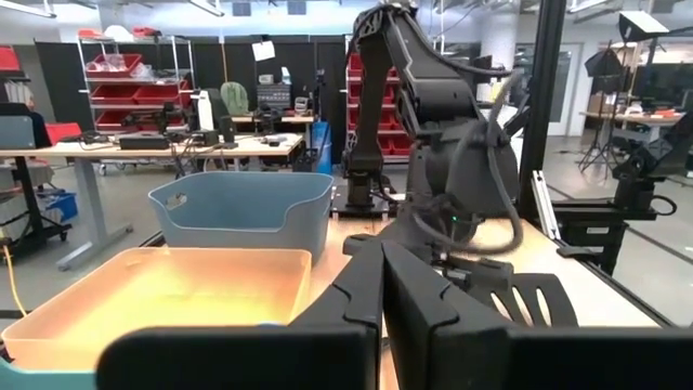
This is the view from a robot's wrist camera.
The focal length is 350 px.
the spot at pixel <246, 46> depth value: 4.34 m.
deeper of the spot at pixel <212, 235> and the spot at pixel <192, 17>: The spot at pixel <192, 17>.
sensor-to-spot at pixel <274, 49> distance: 4.31 m.
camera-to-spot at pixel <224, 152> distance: 2.10 m.
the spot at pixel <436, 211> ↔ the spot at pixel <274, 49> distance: 4.52 m.
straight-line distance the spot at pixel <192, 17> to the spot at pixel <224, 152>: 3.31 m.
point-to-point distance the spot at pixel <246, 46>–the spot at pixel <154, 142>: 2.70 m.
